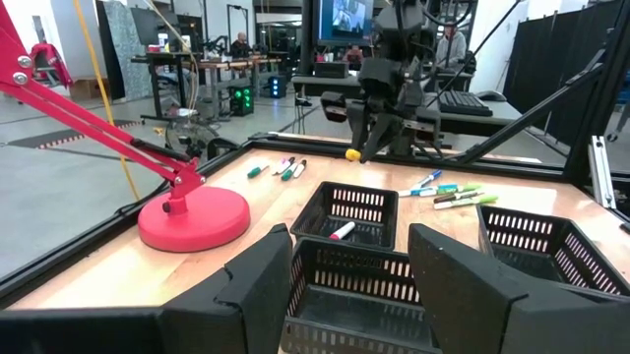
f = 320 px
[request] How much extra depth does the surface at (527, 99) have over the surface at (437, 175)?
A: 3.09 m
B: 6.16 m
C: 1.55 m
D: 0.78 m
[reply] A
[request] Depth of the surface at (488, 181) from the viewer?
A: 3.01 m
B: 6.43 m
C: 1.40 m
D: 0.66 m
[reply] D
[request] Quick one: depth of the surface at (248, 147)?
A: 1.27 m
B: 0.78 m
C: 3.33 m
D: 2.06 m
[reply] B
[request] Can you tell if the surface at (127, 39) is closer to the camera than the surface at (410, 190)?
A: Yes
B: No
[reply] B
